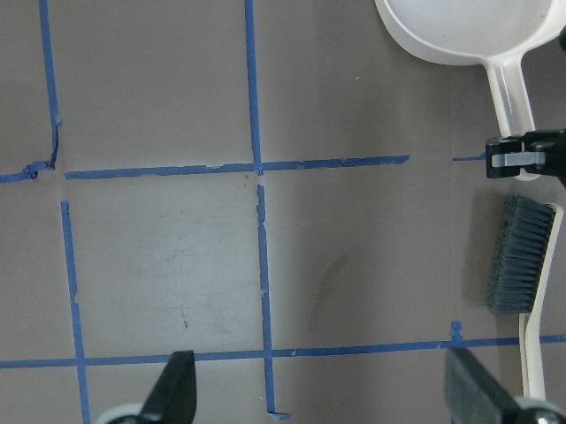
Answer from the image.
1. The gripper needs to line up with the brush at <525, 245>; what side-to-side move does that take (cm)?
Right by 27.8 cm
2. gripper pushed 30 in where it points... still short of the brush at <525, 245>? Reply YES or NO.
NO
